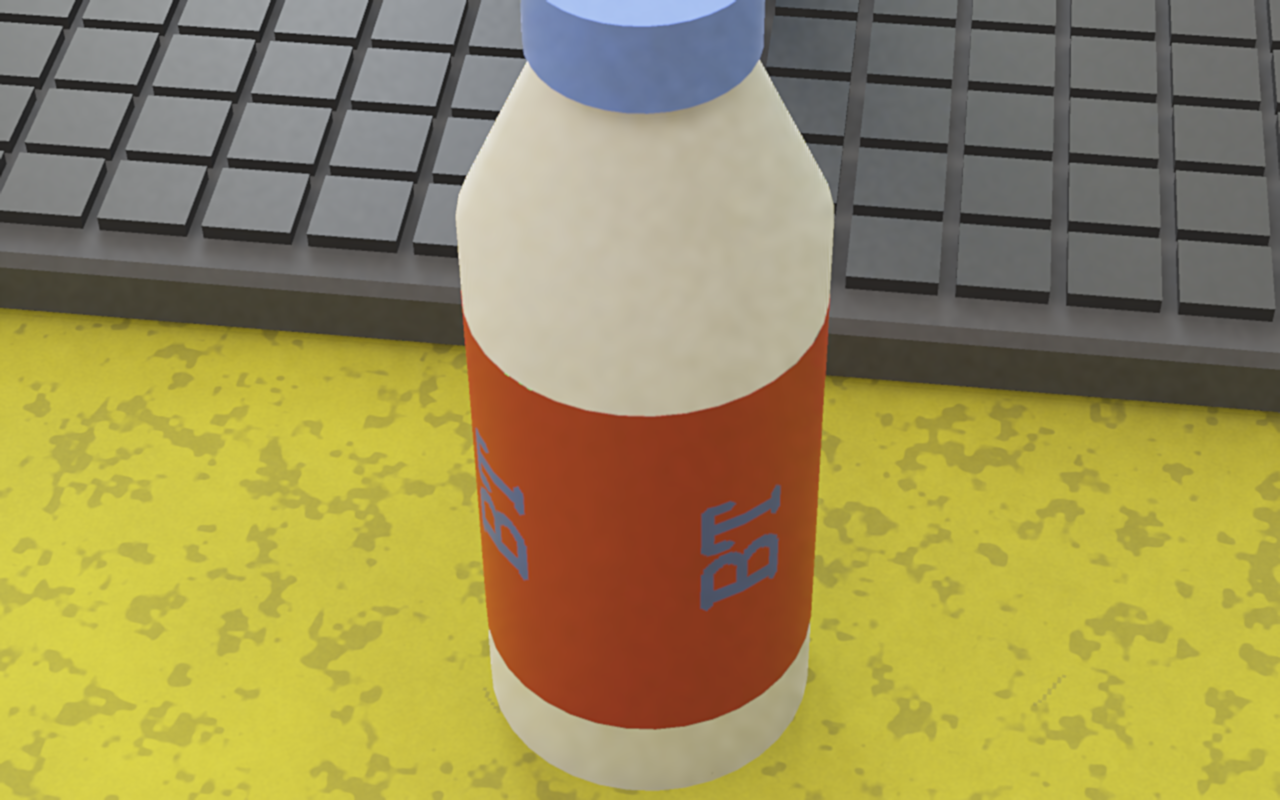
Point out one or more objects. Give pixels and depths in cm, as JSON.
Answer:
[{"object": "bottle", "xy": [646, 389], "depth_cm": 32.8}]

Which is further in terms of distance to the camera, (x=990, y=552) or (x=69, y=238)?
(x=69, y=238)

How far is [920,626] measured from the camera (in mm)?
410

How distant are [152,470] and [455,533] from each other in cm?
5.4

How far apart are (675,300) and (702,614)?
5.9 centimetres

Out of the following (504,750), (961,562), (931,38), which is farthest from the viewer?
(931,38)

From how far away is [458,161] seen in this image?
467 millimetres

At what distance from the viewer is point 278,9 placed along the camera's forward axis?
1.656 feet

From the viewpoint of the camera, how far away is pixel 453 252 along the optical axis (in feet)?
1.48

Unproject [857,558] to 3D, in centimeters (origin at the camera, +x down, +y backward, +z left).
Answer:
(2.6, -42.1, -3.6)

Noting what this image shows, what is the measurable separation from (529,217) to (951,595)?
0.12m

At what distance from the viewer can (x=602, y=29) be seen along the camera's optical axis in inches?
11.84

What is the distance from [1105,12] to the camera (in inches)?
19.55

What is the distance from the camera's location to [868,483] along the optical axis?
17.03 inches

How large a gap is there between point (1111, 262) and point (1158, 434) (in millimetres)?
31

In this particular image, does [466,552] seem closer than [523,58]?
Yes

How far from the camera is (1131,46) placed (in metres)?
0.49

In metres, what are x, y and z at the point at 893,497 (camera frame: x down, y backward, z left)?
(0.016, -0.430, -0.042)
